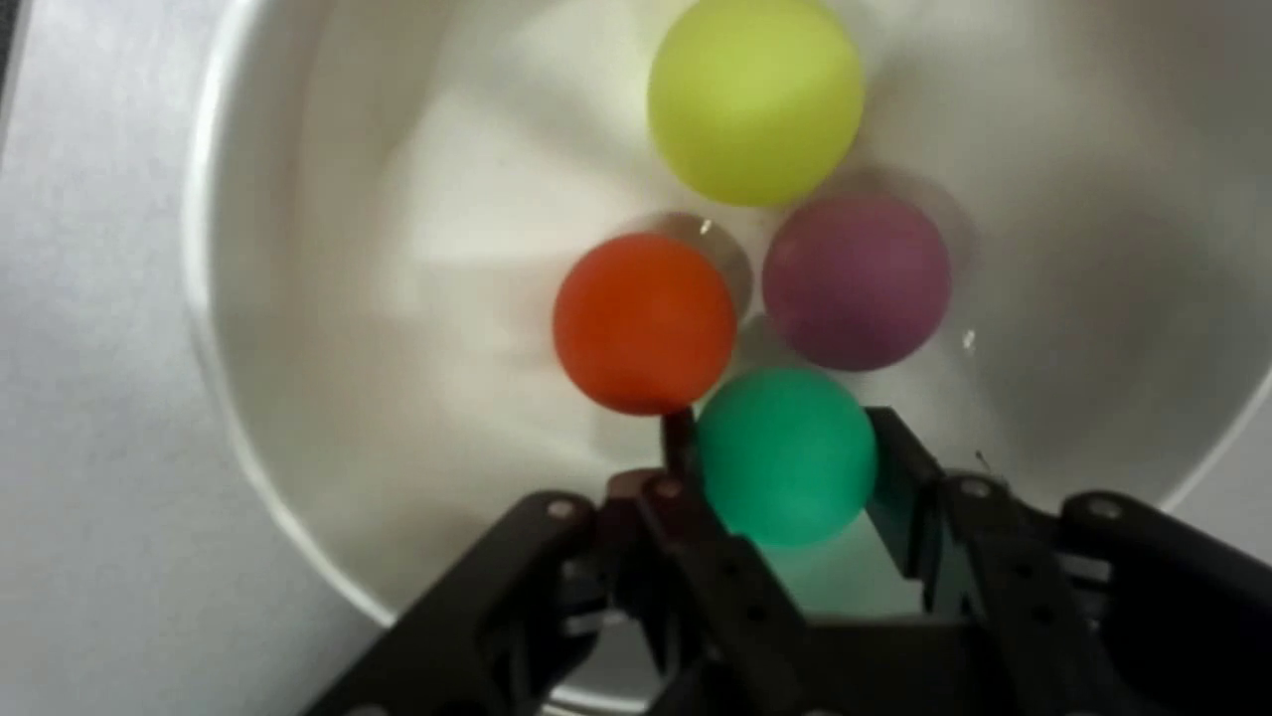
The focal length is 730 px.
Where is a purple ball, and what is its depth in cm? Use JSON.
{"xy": [856, 283], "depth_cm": 14.2}
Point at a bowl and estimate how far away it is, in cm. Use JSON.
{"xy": [205, 289], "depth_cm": 9.3}
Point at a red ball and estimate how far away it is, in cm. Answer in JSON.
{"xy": [643, 325], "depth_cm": 13.7}
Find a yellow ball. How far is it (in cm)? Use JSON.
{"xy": [754, 101], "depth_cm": 12.1}
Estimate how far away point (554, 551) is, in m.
0.109
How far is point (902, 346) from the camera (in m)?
0.148
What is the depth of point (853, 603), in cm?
16.9
